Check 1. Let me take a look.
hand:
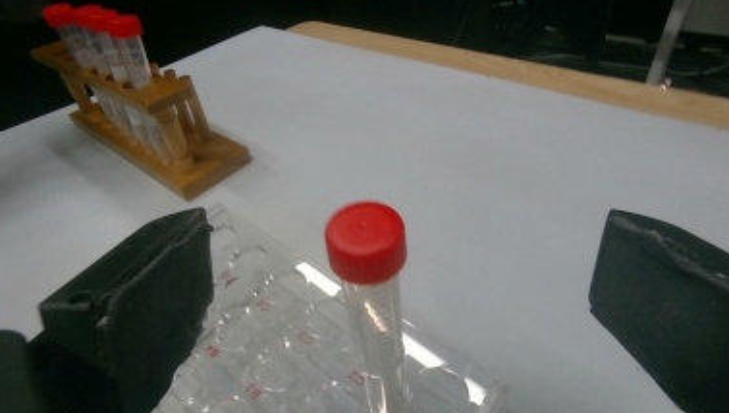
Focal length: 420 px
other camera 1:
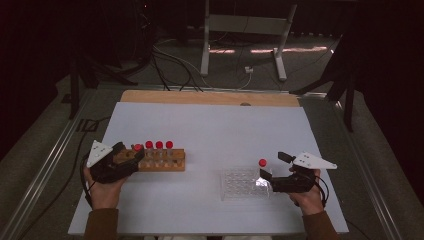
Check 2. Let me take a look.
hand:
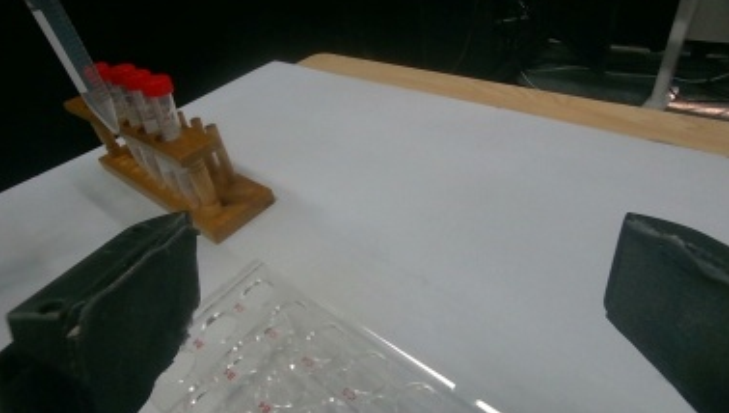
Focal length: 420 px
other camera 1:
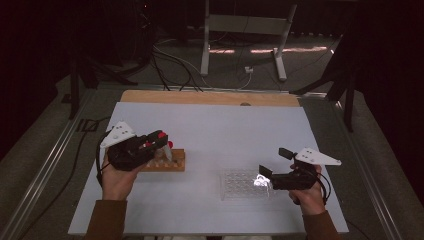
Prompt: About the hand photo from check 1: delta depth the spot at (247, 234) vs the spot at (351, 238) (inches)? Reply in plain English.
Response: Estimated 3.6 inches.

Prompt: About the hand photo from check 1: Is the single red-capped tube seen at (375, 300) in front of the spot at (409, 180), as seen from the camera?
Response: Yes

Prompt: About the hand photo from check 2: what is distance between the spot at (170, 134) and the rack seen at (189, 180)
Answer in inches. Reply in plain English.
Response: They're about 1.6 inches apart.

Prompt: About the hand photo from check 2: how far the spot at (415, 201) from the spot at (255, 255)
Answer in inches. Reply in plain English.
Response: 5.5 inches or so.

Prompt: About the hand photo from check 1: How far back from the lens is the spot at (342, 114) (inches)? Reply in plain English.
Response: Depth: 16.3 inches.

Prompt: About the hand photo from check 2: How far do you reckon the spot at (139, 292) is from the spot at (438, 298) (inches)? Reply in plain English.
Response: Around 9.1 inches.

